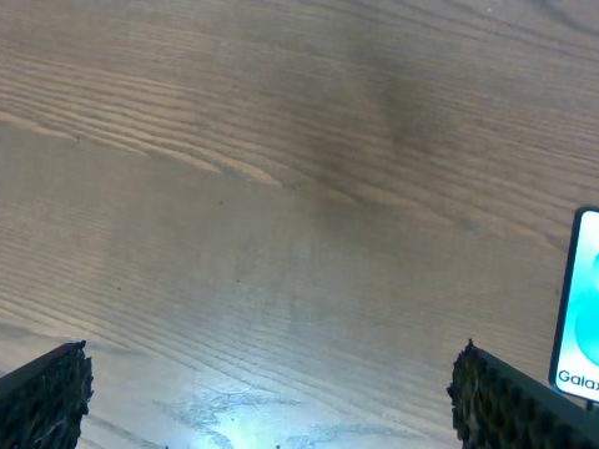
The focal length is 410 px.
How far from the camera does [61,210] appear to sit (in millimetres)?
383

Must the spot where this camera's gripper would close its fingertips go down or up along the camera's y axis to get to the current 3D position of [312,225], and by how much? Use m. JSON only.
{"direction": "up", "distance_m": 0.033}

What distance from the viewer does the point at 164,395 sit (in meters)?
0.349

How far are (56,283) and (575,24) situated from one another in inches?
22.09

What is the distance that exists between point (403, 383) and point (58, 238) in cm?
34.5

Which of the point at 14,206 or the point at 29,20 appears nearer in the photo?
the point at 14,206

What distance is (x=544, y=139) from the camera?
388 millimetres

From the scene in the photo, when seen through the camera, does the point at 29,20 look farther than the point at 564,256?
Yes

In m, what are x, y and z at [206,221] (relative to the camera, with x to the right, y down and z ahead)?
(-0.088, -0.003, 0.378)

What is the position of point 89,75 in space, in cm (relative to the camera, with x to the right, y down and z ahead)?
(-22.2, -15.8, 41.2)

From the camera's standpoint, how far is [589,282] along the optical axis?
0.355 metres

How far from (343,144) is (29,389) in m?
0.350

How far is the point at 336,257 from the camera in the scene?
1.212 ft

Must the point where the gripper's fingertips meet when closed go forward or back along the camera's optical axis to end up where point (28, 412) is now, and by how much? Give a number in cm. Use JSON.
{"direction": "back", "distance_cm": 2.5}

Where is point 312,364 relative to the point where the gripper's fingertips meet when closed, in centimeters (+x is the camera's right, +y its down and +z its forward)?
(1.8, 8.8, 25.7)

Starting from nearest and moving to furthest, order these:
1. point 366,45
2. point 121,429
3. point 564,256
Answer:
point 121,429
point 564,256
point 366,45

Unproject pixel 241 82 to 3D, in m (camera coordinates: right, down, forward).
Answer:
(-0.059, -0.143, 0.406)

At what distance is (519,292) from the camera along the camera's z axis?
1.183 ft

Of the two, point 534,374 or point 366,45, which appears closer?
point 534,374

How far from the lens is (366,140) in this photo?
1.283 ft

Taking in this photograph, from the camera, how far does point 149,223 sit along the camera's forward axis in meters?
0.379

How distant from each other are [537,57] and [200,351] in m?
0.422

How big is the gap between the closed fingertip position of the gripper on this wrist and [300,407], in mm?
279

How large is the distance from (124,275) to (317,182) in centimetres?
20.1

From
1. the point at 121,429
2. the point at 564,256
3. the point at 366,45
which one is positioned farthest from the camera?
the point at 366,45

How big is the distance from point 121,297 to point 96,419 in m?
0.108

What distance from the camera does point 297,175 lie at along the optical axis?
1.265 feet
